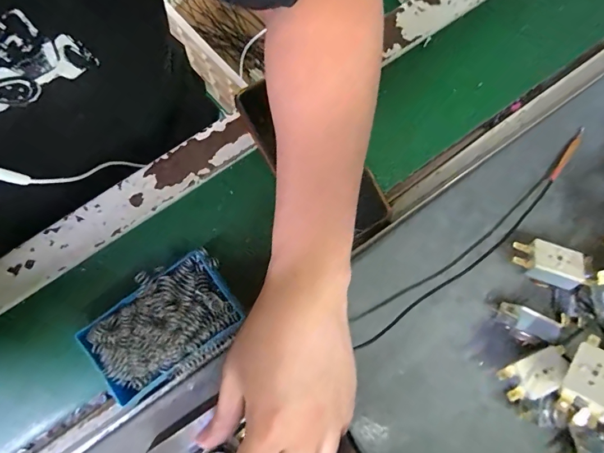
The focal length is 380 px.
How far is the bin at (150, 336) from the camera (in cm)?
30.2
